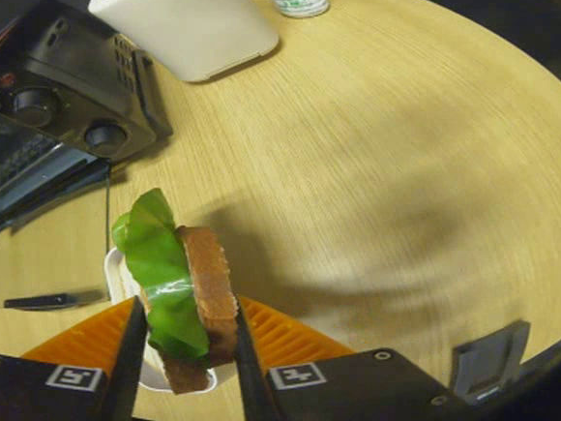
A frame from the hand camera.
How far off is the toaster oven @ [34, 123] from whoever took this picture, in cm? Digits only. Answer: 17.3
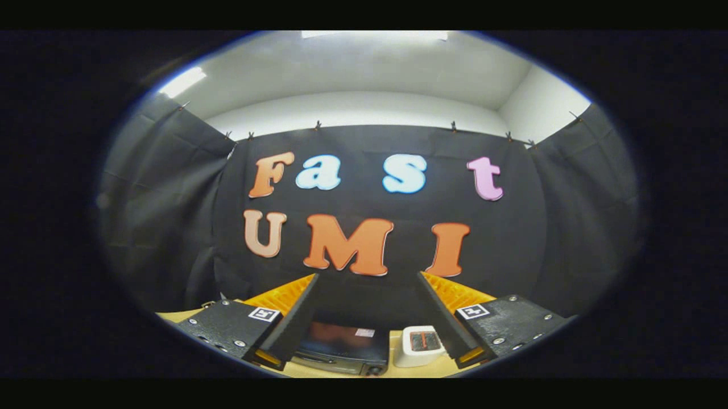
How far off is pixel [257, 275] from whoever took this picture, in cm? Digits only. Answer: 81.2
